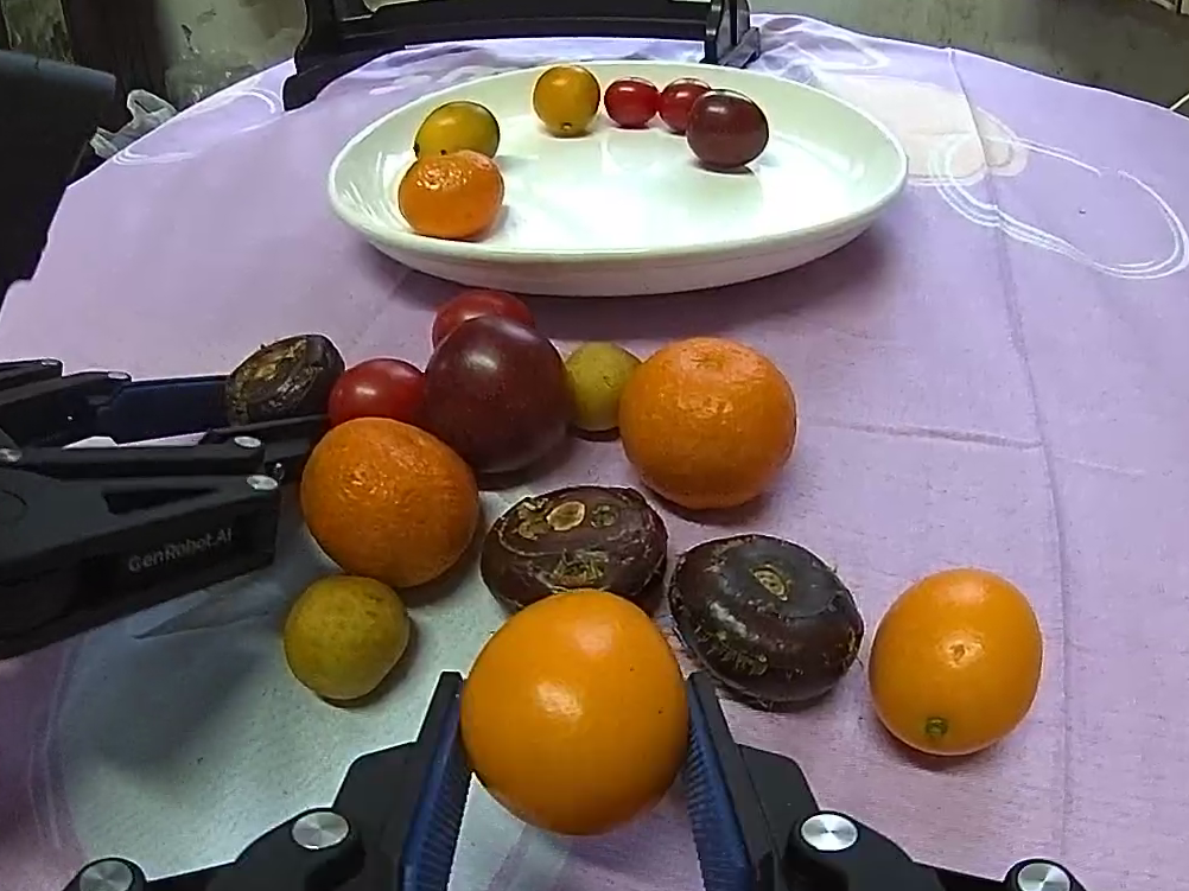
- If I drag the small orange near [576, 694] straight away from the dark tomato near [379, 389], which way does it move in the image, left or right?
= right
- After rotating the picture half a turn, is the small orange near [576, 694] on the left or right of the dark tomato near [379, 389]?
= left
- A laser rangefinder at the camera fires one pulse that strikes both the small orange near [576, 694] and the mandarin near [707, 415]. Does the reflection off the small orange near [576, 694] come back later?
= no
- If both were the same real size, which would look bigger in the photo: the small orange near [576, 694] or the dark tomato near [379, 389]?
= the small orange
